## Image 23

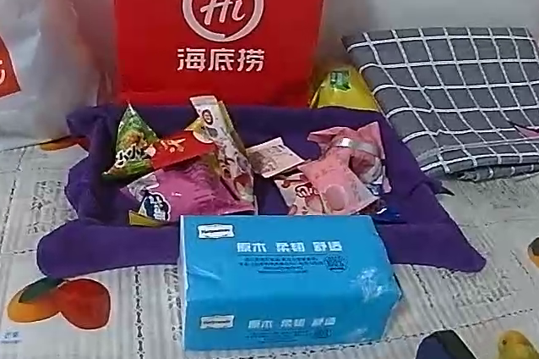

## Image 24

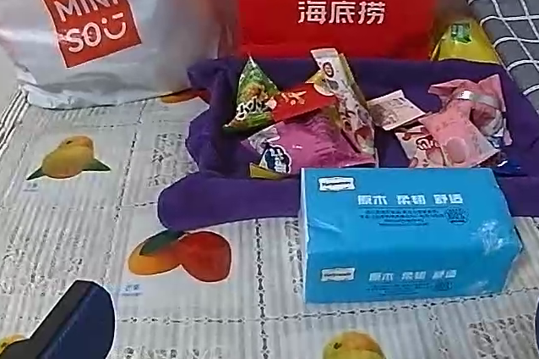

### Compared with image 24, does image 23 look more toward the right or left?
Right.

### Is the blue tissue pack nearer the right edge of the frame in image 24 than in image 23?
Yes.

